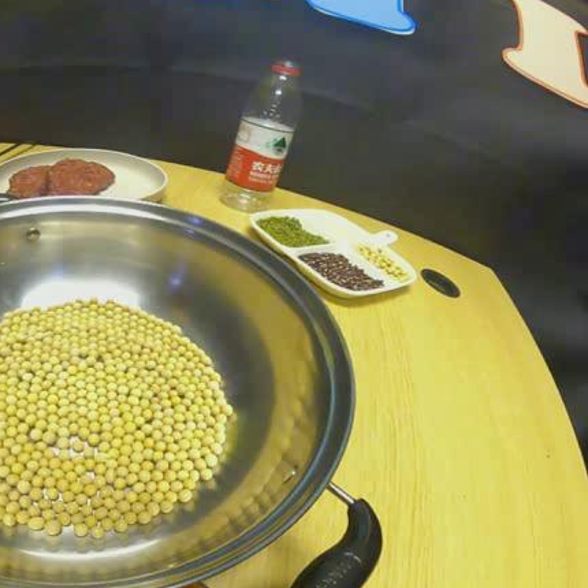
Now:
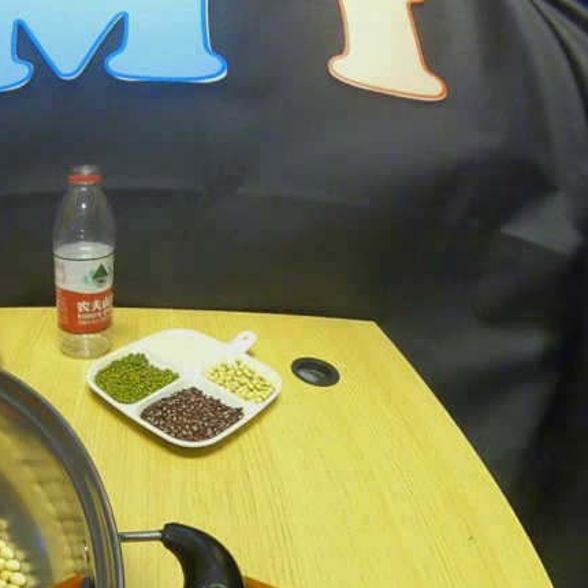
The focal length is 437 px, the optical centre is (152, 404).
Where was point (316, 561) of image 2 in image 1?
[429, 414]
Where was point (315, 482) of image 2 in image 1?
[433, 358]
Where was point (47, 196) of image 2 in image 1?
[231, 81]
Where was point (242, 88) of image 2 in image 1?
[425, 47]
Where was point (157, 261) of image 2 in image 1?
[318, 159]
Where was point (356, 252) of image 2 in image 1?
[494, 203]
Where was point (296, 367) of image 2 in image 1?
[425, 273]
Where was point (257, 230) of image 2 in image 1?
[416, 157]
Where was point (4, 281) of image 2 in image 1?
[173, 139]
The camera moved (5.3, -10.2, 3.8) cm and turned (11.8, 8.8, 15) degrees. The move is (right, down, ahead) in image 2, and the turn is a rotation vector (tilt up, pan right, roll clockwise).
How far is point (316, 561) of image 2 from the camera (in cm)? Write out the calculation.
In image 1: (429, 414)
Lens distortion: too large to triangulate
Estimated depth ≈ 26.8 cm
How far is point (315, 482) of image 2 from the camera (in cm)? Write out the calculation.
In image 1: (433, 358)
Lens distortion: too large to triangulate
Estimated depth ≈ 33.2 cm
